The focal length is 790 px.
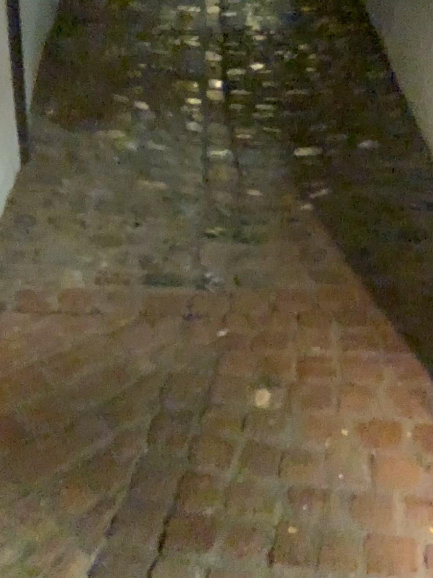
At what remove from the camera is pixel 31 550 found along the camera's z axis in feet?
4.67

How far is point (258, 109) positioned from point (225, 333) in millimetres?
1463

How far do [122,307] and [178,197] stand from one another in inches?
24.6

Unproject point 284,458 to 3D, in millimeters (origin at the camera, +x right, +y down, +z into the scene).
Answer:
(142, 353, 1649)

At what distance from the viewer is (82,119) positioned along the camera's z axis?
117 inches

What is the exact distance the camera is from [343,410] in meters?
1.77

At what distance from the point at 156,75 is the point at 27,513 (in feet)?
7.78

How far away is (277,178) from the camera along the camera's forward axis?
2.70 m

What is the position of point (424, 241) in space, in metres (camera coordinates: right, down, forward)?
(0.62, -0.14, 2.37)

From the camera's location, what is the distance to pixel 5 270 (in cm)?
211

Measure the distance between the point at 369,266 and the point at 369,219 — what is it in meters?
0.27

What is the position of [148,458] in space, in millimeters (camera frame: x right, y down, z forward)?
(-141, 352, 1640)

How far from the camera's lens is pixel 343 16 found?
428cm

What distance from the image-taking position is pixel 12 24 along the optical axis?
2.43 metres

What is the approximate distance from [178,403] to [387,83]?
7.25ft

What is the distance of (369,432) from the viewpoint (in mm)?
1716

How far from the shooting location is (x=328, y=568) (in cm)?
142
